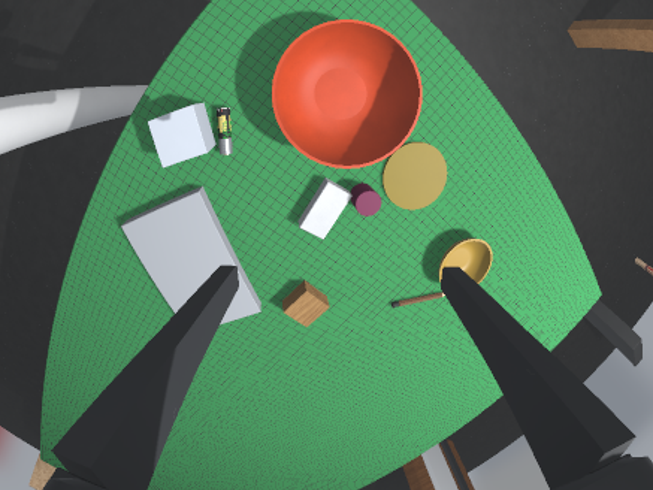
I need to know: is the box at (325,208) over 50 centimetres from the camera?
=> no
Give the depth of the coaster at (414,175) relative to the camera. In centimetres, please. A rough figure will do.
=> 37 centimetres
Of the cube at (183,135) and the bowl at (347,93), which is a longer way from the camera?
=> the bowl
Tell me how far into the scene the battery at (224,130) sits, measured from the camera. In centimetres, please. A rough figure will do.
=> 31 centimetres
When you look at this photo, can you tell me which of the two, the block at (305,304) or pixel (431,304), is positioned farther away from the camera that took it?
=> pixel (431,304)
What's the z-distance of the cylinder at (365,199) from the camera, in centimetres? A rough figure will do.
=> 35 centimetres
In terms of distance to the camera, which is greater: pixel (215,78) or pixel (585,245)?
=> pixel (585,245)
